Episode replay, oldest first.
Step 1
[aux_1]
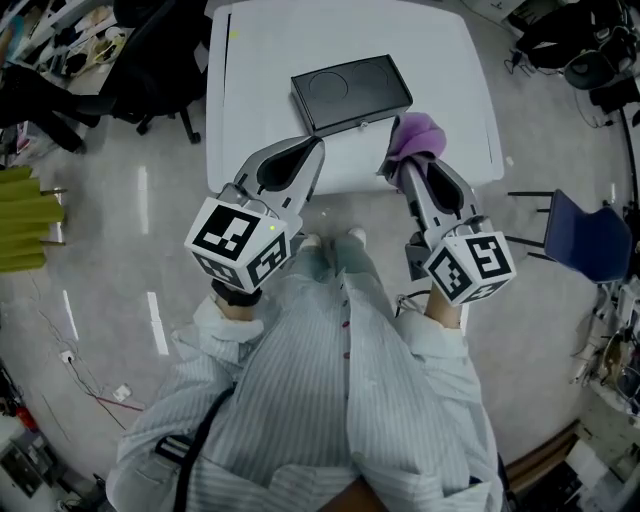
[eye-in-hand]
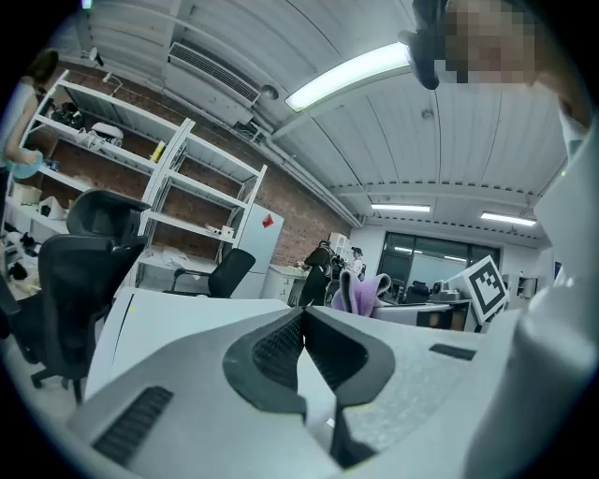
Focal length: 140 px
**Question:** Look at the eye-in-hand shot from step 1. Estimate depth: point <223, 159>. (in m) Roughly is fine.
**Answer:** 1.4

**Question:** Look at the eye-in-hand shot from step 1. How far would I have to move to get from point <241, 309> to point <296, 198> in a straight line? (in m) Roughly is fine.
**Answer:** 2.7

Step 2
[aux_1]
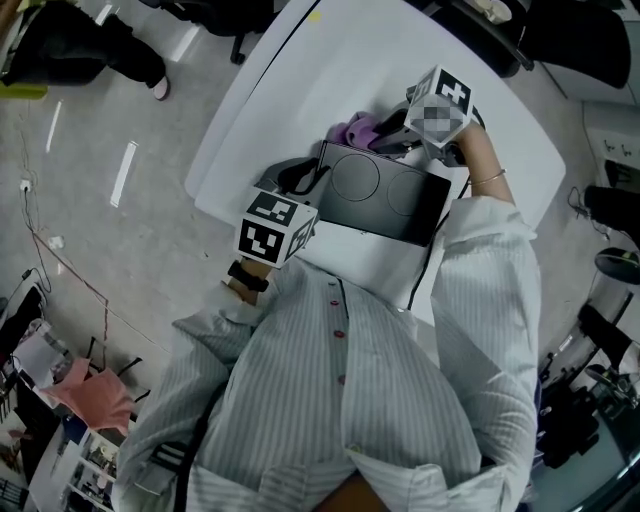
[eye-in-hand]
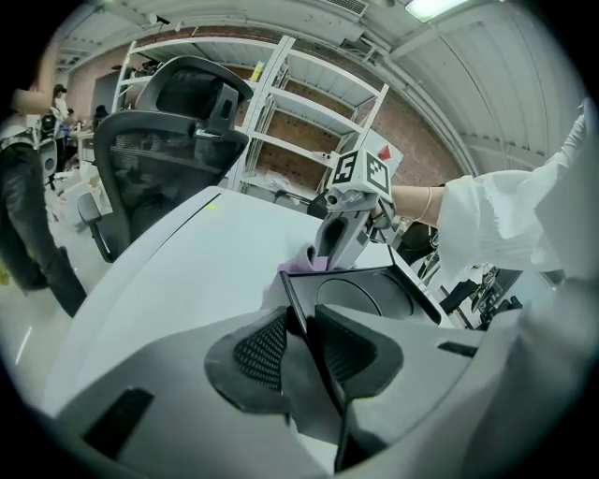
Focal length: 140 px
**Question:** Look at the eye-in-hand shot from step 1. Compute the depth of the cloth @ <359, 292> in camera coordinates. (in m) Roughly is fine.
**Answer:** 0.2

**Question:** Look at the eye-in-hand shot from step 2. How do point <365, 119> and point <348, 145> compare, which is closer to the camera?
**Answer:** point <365, 119>

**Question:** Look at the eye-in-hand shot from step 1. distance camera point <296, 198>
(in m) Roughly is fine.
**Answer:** 3.0

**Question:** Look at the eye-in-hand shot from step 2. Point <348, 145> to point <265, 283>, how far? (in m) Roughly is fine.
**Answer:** 1.7

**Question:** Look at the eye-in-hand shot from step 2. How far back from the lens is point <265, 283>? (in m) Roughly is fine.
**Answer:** 0.2

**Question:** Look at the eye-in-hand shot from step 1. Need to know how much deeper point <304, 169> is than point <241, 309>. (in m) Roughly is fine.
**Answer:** 1.8

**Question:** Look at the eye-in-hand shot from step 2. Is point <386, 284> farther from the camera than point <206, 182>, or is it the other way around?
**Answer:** point <206, 182>

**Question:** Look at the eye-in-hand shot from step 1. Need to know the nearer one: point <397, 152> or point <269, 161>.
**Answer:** point <397, 152>

